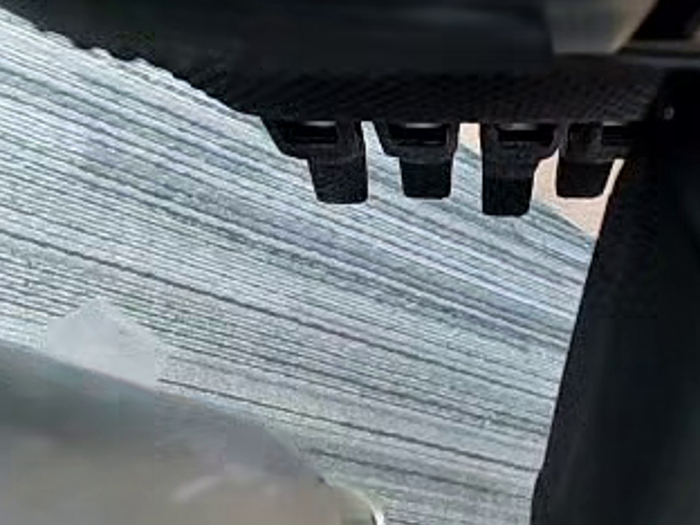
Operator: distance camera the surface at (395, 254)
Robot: roughly 526mm
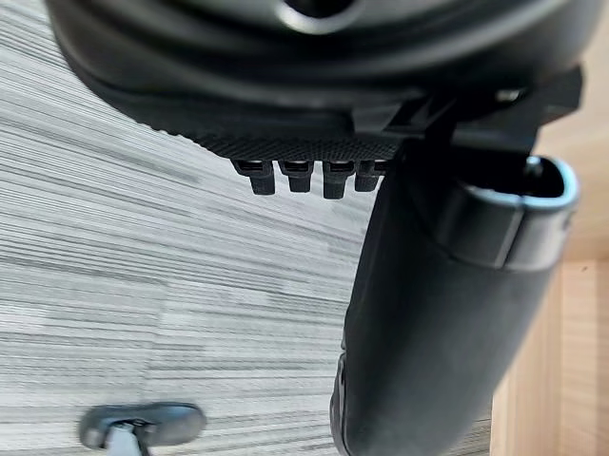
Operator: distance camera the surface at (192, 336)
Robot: roughly 528mm
